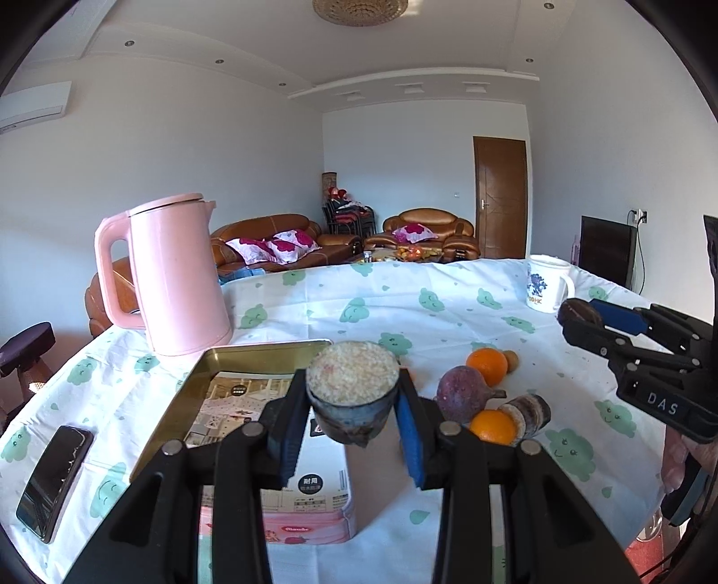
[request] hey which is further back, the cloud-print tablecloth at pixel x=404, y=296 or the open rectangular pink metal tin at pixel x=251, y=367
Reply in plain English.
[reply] My answer is the cloud-print tablecloth.
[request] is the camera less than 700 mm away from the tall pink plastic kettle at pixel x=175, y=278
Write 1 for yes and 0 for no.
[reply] 1
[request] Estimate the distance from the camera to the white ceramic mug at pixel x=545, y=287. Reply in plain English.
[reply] I'd say 413 mm.
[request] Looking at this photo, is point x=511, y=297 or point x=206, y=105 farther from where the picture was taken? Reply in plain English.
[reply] Point x=206, y=105 is farther.
